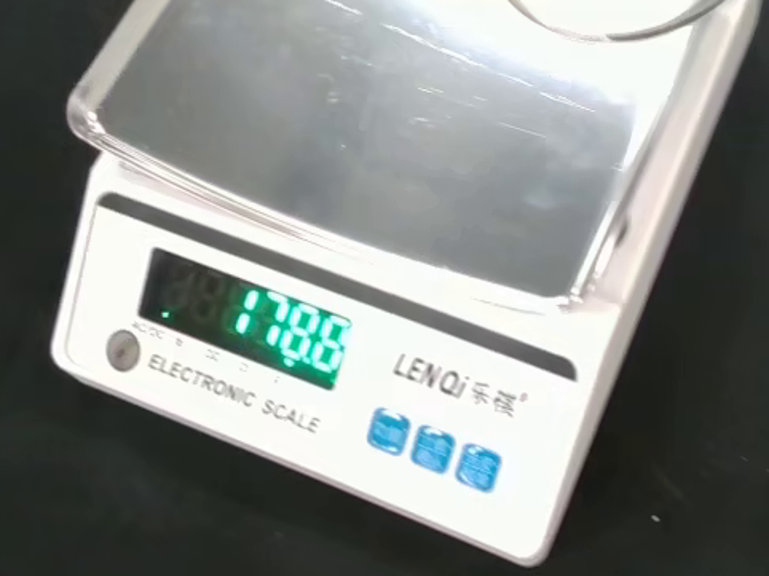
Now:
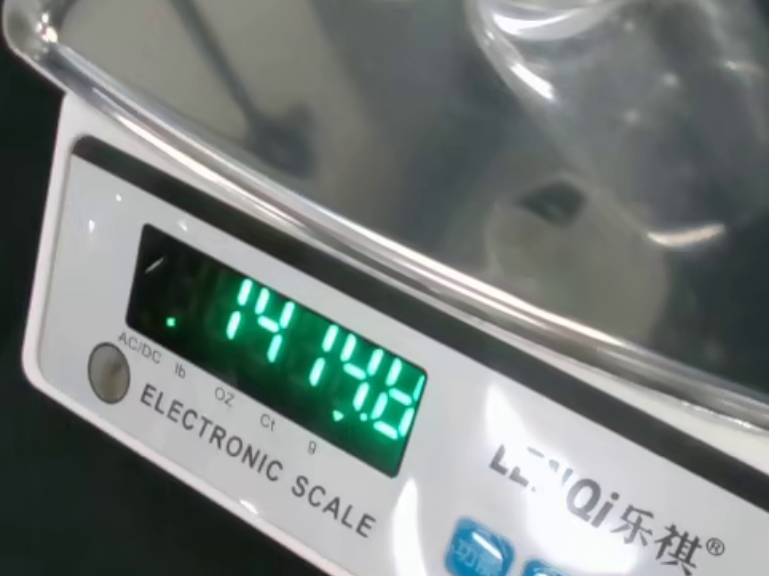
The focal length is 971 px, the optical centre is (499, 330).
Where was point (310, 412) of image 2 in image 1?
[272, 357]
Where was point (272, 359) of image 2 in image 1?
[241, 330]
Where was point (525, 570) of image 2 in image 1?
[418, 433]
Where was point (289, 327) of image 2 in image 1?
[253, 308]
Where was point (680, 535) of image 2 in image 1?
[505, 394]
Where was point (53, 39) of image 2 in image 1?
[99, 129]
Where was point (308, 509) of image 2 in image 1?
[273, 421]
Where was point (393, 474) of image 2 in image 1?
[331, 388]
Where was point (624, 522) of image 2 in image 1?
[474, 392]
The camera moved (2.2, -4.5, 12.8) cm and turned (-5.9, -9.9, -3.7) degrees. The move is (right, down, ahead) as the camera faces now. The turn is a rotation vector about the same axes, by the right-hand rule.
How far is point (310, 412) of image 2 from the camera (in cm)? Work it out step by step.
Match in image 1: (272, 357)
Lens distortion: small
With the camera's turn undone = (272, 357) rotated by (5.9, 9.9, 3.7) degrees = (445, 248)
Disparity in y = 248 - 412 = -164 px
Pixels from centre = 248 - 330 = -82 px
Depth = (focal length · move down - pixels from centre · move ahead) / disparity = (971 · (-4.5) - (-82) · 12.8) / (-164) = (-4369.5 - (-1049.6)) / (-164) = -3319.9 / (-164) = 20.2 cm
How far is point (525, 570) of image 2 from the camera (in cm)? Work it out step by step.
Match in image 1: (418, 433)
Lens distortion: small
With the camera's turn undone = (418, 433) rotated by (5.9, 9.9, 3.7) degrees = (583, 332)
Disparity in y = 332 - 570 = -238 px
Pixels from centre = 332 - 330 = 2 px
Depth = (focal length · move down - pixels from centre · move ahead) / disparity = (971 · (-4.5) - 2 · 12.8) / (-238) = (-4369.5 - 25.6) / (-238) = -4395.1 / (-238) = 18.5 cm
